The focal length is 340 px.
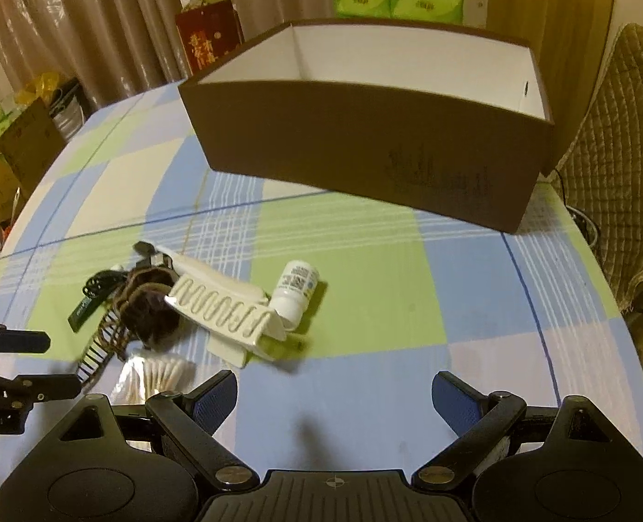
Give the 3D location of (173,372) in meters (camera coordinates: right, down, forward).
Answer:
(-0.106, 0.076, 0.220)

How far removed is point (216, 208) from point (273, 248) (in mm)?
94

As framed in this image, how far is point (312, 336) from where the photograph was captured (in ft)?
0.801

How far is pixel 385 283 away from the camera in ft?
0.867

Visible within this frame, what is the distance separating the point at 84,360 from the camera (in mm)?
244

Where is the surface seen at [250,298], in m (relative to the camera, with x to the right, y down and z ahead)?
(-0.052, 0.027, 0.249)

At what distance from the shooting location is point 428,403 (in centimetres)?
20.2

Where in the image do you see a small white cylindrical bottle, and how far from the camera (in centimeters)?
(297, 292), 24.2 centimeters

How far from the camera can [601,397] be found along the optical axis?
17.6 centimetres

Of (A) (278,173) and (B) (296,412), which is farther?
(A) (278,173)

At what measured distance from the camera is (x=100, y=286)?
28.1 cm

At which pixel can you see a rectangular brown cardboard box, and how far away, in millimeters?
(373, 126), 255 millimeters

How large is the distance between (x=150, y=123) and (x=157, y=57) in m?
1.056

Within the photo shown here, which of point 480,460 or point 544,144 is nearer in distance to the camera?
point 480,460

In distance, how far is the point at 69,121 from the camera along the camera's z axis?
3.763ft

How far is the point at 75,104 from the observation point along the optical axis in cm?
116.6

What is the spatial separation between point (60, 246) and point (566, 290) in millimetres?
571

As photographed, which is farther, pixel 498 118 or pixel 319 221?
pixel 319 221

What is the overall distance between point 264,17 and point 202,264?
1.366 metres
